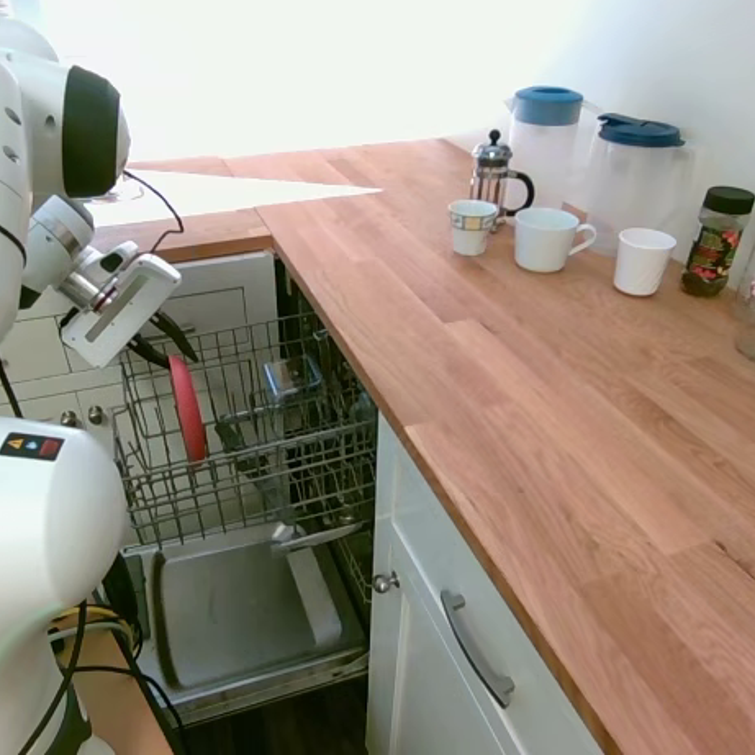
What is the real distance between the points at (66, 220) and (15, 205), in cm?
16.5
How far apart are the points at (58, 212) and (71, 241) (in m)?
0.041
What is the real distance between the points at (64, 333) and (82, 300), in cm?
8.8
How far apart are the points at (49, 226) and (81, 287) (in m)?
0.123
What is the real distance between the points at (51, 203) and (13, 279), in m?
0.114
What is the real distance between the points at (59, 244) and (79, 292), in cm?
10.9
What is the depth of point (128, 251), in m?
0.936
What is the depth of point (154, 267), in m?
0.951
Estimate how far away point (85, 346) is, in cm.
99.2
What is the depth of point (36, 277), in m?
0.832
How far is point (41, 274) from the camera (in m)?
0.836
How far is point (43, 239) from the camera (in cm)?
82.7
